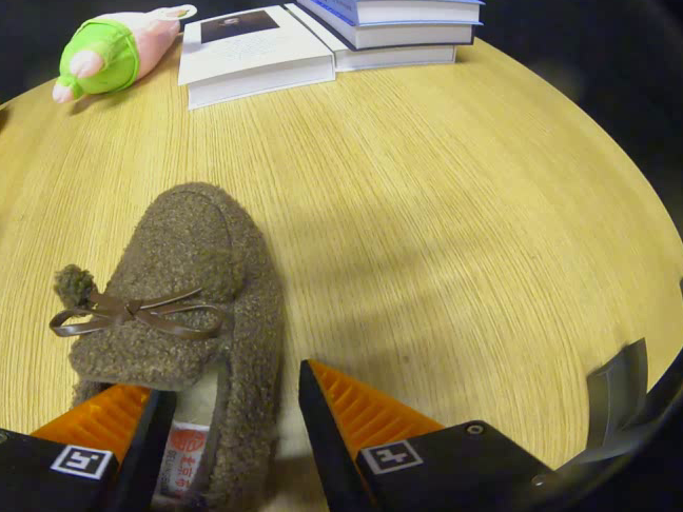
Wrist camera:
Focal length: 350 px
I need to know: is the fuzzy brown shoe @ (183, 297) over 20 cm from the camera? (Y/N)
N

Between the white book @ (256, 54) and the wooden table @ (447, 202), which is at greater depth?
I think the white book.

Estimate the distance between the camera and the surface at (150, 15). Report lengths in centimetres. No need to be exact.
About 27 cm.

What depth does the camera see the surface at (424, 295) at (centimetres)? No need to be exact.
Roughly 21 cm.

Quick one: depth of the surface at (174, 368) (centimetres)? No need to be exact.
Approximately 11 cm.

